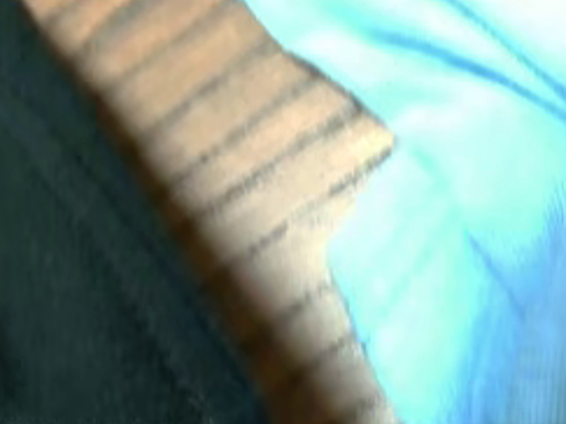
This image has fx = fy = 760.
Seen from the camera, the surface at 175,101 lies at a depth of 5.4 inches.
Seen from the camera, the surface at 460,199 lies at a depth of 4.3 inches.
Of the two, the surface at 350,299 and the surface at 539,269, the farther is the surface at 350,299.
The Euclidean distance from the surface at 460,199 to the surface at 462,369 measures 0.9 inches.
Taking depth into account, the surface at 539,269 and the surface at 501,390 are 0.7 inches apart.
